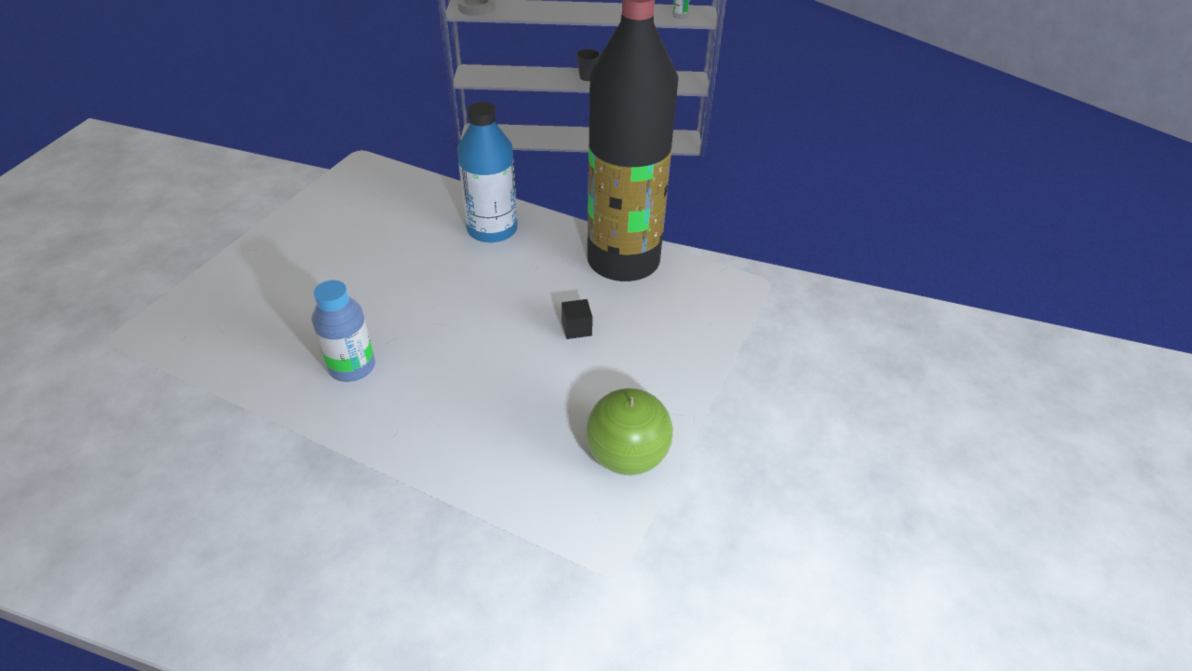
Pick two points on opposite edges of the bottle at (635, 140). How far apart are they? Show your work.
True size ≈ 8.5 cm
Endpoints: (588, 139), (671, 141)
Size in the image = √((671 − 588)² + (141 − 139)²) = 83 px
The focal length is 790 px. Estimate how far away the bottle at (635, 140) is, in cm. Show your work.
Distance = focal length × true size ÷ size in the image = 790 × 8.5 ÷ 83 = 80.9 cm
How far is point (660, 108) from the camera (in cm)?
77.4
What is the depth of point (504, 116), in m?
2.89
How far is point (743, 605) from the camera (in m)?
0.65
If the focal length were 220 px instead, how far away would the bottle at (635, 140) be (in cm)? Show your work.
Distance = focal length × true size ÷ size in the image = 220 × 8.5 ÷ 83 = 22.5 cm
